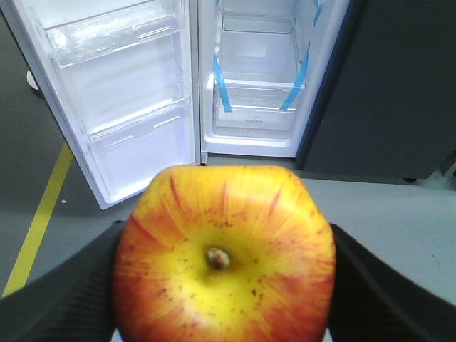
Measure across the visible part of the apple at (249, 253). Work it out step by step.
Real size ~ 6.0 cm
Endpoints: (117, 253), (335, 253)
Size in pixels = 335 - 117 = 218 px
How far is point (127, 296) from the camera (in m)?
0.07
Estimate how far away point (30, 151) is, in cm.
140.3
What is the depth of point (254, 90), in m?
1.14
